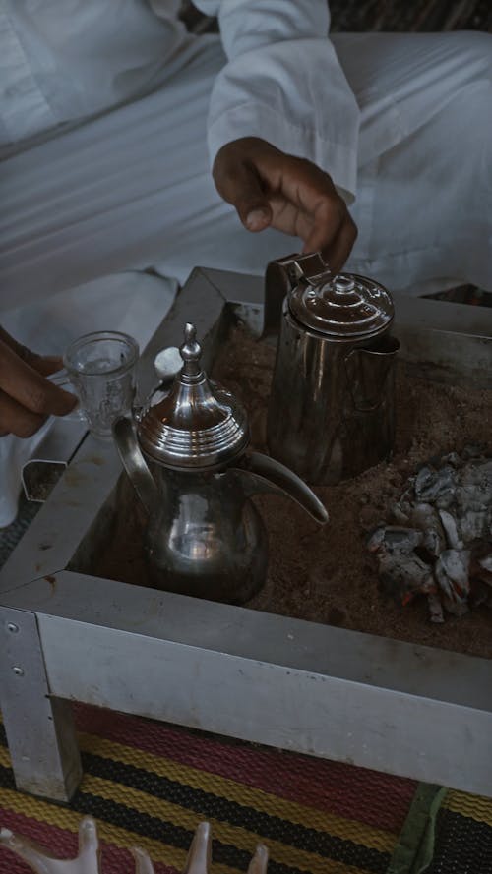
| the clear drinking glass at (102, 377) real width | 58 mm |
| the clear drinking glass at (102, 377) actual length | 93 mm |
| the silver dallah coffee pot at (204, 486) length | 209 mm |
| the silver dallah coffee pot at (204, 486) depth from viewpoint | 1014 mm |
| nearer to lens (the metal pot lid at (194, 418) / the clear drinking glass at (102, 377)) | The metal pot lid |
